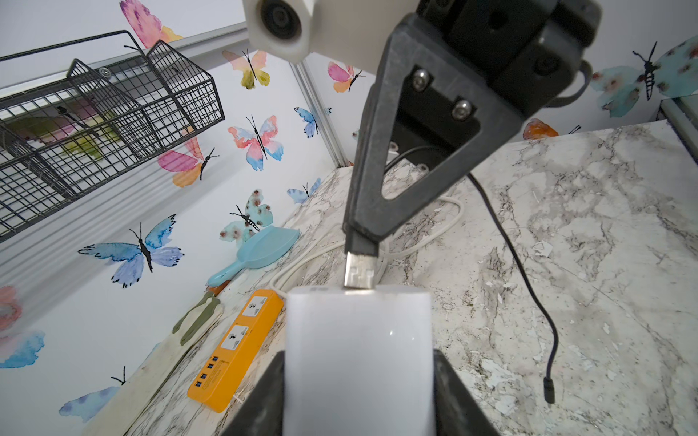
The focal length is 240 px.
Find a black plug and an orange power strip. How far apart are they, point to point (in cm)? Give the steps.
Black plug: pixel (549, 388), depth ≈ 21.4 cm
Orange power strip: pixel (216, 382), depth ≈ 31.1 cm
Gap in the image plane ≈ 34.9 cm
Depth gap = 31.1 - 21.4 = 9.7 cm
Distance = √(gap in the image plane² + depth gap²) = √(34.9² + 9.7²) = 36.2 cm
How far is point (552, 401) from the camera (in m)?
0.207
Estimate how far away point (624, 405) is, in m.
0.191
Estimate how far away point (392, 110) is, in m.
0.085
